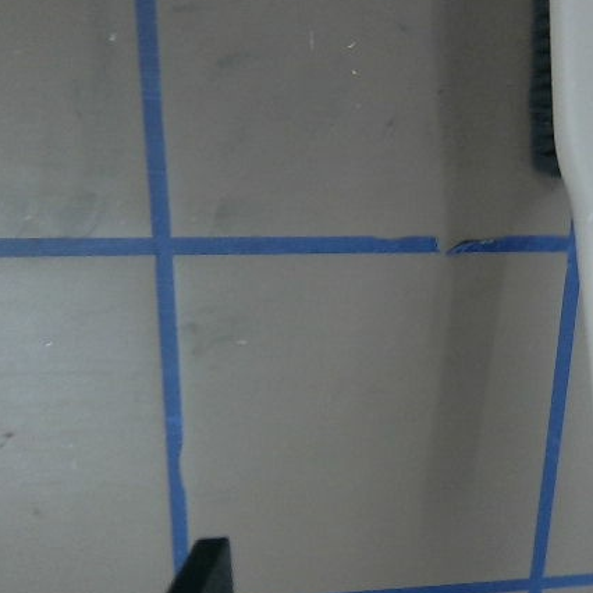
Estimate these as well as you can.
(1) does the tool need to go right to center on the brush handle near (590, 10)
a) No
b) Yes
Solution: b)
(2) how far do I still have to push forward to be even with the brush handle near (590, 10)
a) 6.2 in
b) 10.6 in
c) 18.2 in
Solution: a)
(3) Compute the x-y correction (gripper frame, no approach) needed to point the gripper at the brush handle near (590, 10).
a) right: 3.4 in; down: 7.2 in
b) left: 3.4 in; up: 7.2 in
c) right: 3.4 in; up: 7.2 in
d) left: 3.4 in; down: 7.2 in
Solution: c)
